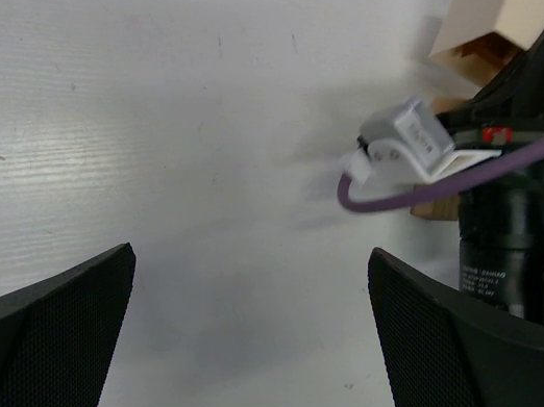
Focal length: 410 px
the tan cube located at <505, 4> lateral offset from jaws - Right by 16.5cm
